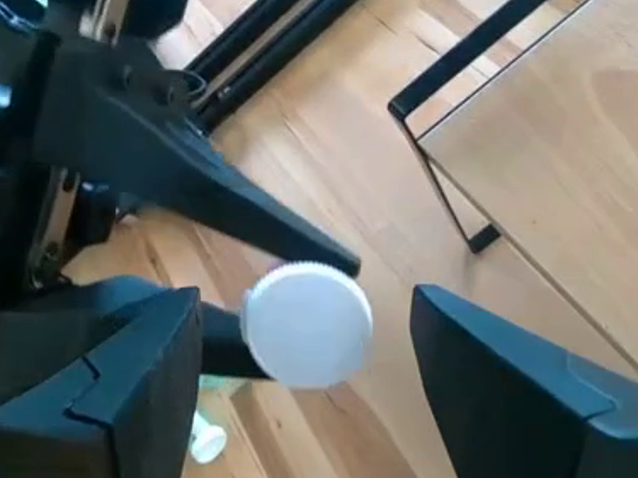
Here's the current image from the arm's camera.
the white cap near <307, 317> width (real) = 1.1 inches
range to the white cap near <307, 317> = 4.7 inches
